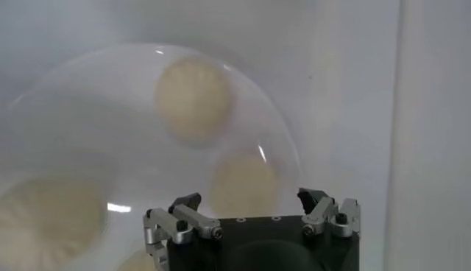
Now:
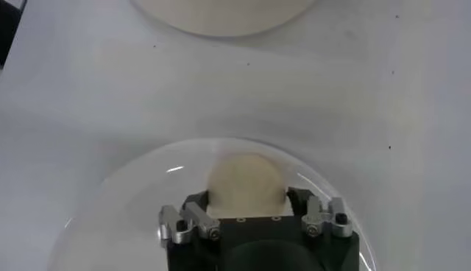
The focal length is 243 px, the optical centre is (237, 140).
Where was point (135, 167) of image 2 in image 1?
[87, 69]
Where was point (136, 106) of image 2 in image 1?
[85, 14]
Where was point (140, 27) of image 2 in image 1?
out of view
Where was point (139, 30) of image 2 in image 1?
out of view
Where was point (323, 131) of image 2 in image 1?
[261, 60]
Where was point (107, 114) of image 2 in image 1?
[51, 17]
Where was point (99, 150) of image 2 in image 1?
[43, 52]
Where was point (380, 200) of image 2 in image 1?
[302, 119]
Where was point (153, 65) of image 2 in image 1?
out of view
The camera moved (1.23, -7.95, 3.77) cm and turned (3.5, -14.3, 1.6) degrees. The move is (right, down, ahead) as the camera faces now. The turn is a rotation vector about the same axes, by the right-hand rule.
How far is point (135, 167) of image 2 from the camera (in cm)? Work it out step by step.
In image 1: (87, 69)
Lens distortion: small
Without the rotation = (87, 69) rotated by (-3.5, 14.3, -1.6) degrees = (161, 95)
Shift in y = 95 - 167 = -72 px
Pixels from centre = 95 - 140 = -45 px
Depth = (focal length × move down - pixels from centre × move ahead) / shift = (243 × (-7.95) - (-45) × 3.77) / (-72) = (-1931.85 - (-169.65)) / (-72) = -1762.2 / (-72) = 24.5 cm
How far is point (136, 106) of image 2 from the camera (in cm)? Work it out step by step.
In image 1: (85, 14)
Lens distortion: small
Without the rotation = (85, 14) rotated by (-3.5, 14.3, -1.6) degrees = (159, 48)
Shift in y = 48 - 106 = -58 px
Pixels from centre = 48 - 140 = -92 px
Depth = (focal length × move down - pixels from centre × move ahead) / shift = (243 × (-7.95) - (-92) × 3.77) / (-58) = (-1931.85 - (-346.84)) / (-58) = -1585.01 / (-58) = 27.3 cm
